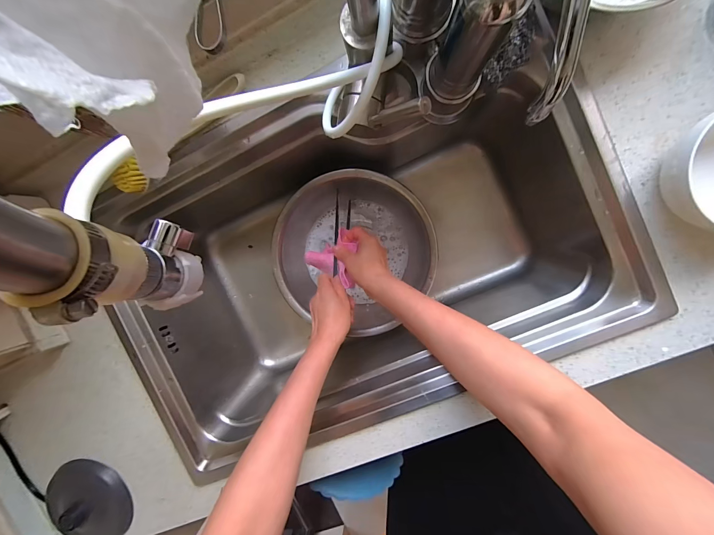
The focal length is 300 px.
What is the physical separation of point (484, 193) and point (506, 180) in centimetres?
4.4

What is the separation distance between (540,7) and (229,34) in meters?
0.340

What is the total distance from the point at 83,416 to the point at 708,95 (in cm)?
91.8

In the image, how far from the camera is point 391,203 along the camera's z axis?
1.881 feet

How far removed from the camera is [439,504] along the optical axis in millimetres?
449

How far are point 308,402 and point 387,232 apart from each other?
1.118ft

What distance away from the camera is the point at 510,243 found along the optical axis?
1.828ft

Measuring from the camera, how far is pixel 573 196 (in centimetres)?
38.0

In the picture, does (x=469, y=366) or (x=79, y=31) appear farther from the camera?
(x=469, y=366)

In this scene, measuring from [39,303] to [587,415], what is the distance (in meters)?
0.333

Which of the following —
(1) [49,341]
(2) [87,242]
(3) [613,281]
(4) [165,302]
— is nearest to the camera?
(2) [87,242]

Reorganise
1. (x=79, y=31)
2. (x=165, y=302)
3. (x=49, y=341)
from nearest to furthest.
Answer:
1. (x=79, y=31)
2. (x=165, y=302)
3. (x=49, y=341)

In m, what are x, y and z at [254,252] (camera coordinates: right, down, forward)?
(-0.212, -0.032, 0.634)

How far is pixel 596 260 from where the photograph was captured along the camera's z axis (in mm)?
387

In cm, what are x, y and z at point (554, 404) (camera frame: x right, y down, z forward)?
(16.7, 11.6, 25.7)

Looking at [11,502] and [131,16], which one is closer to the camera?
[131,16]

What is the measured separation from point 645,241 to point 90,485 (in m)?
0.822

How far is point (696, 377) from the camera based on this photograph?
1187mm

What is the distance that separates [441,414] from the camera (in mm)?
402

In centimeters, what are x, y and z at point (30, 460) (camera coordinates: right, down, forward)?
(-50.7, 29.9, 47.3)

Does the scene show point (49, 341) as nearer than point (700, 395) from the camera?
Yes

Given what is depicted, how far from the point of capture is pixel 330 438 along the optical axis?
423 mm

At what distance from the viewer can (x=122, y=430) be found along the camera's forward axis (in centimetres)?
45.8
